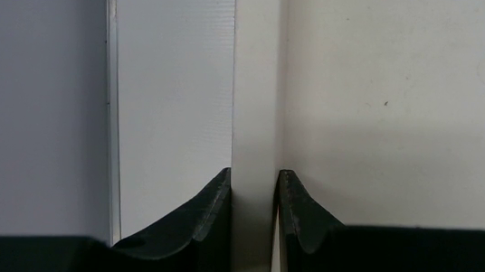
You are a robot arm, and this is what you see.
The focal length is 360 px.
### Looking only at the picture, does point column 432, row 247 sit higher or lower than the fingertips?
lower

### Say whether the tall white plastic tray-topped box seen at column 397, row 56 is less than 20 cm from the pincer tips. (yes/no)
yes

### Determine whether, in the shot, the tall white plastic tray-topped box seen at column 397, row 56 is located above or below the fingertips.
above

